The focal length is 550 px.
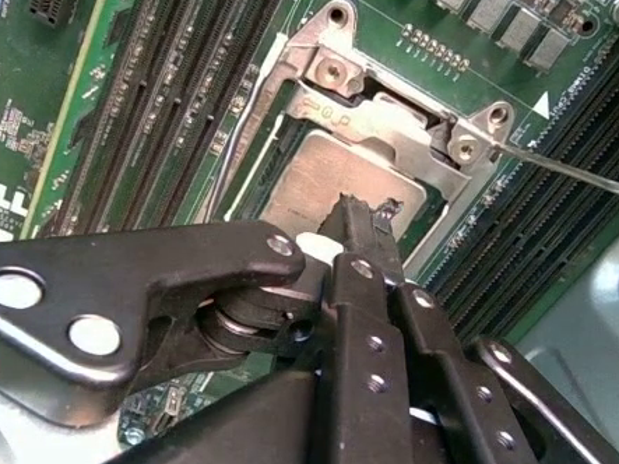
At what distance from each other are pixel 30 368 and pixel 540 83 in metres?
0.15

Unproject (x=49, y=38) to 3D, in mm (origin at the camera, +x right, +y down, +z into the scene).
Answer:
(-71, -53, 154)

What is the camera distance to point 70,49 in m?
0.16

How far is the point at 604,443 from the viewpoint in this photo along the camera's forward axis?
0.10m

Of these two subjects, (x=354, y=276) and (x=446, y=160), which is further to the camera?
(x=446, y=160)

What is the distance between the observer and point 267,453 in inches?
2.74

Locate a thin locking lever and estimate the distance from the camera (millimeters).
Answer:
[608, 186], 124 millimeters

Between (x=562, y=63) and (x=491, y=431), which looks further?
(x=562, y=63)

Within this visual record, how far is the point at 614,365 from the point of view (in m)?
0.17

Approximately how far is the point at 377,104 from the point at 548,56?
0.157ft

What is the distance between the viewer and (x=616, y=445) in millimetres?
154

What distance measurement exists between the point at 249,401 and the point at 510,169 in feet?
0.43

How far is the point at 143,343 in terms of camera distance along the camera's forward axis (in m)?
0.07

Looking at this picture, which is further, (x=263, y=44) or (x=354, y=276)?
(x=263, y=44)

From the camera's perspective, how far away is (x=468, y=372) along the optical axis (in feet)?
0.32

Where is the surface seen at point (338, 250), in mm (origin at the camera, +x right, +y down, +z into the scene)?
(7, 5, 134)

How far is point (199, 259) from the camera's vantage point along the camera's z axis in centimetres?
9.5

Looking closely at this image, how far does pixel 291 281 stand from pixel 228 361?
0.065ft
